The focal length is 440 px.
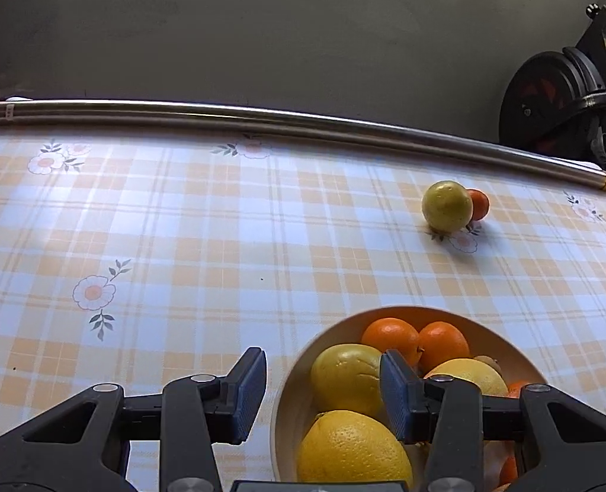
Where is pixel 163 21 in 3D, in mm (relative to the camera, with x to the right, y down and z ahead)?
(-451, -717, 1238)

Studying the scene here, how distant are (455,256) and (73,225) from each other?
1.085 feet

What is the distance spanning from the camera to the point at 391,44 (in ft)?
4.494

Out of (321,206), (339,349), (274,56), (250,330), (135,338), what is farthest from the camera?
(274,56)

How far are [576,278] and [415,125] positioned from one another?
130.5 centimetres

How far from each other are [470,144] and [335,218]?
9.30 inches

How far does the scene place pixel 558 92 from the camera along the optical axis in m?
1.147

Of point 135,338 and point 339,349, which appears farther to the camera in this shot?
point 135,338

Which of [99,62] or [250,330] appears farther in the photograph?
[99,62]

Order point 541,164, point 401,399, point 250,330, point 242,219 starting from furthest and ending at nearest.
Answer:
1. point 541,164
2. point 242,219
3. point 250,330
4. point 401,399

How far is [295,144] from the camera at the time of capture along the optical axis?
47.2 cm

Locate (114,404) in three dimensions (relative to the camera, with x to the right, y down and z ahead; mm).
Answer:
(-40, 33, 84)

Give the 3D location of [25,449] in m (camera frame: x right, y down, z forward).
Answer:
(-0.052, 0.037, 0.064)

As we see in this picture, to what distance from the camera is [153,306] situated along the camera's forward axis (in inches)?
11.36

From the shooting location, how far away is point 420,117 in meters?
1.574

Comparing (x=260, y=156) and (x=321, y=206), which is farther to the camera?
(x=260, y=156)

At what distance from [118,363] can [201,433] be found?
20.4cm

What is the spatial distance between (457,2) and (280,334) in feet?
4.625

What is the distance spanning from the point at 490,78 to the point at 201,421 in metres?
1.689

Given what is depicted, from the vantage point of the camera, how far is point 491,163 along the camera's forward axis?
1.715 ft

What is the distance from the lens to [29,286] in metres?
0.275

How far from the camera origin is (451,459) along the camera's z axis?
0.066 metres

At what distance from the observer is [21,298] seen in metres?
0.267
